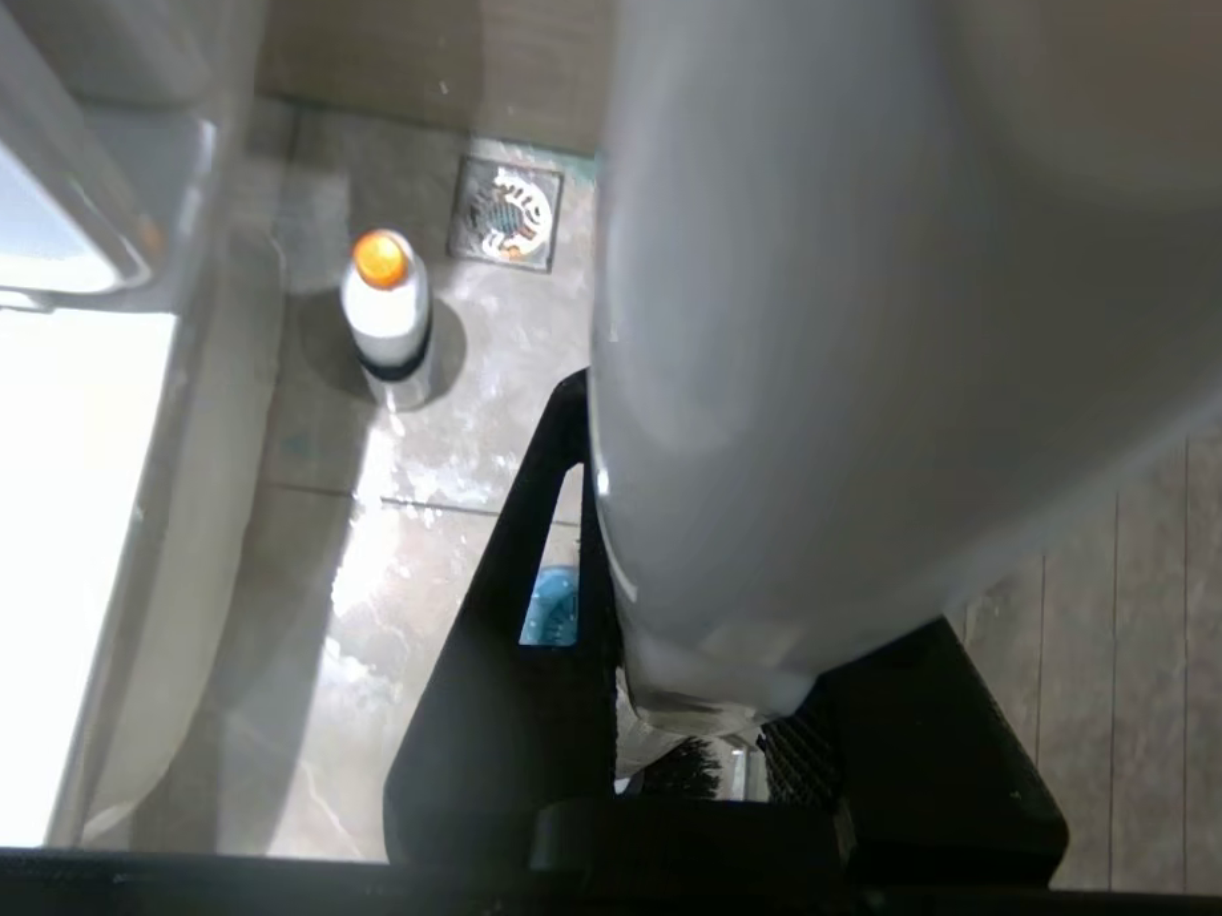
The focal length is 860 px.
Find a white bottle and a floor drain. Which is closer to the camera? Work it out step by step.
White bottle: pixel (384, 286), depth ≈ 54.6 cm
Floor drain: pixel (503, 229), depth ≈ 86.9 cm
Comparison: 54.6 < 86.9
Answer: white bottle
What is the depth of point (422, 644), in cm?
77.5
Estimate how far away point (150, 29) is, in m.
0.316
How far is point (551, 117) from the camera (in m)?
0.817
